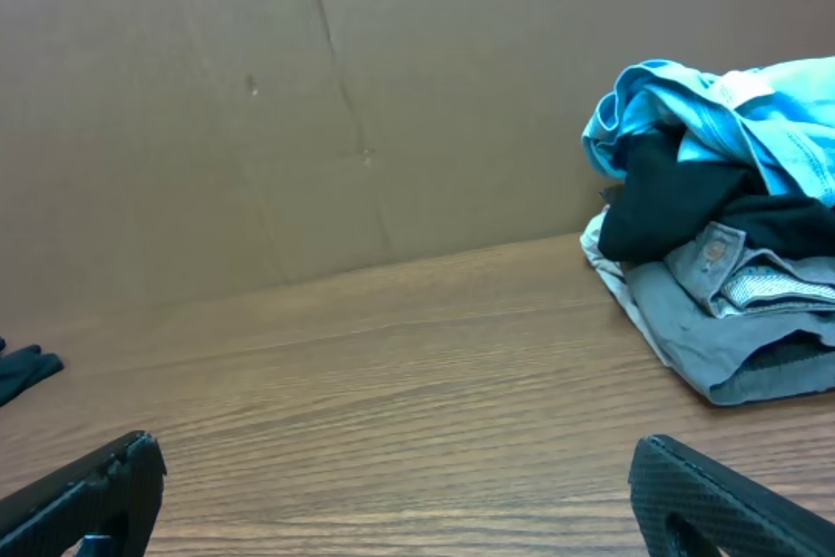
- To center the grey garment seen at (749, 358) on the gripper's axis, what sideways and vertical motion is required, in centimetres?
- Right 21.8 cm, down 10.3 cm.
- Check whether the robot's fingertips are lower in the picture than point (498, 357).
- Yes.
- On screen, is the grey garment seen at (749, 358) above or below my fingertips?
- Above.
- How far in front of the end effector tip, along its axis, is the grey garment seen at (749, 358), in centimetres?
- 19.0 cm.
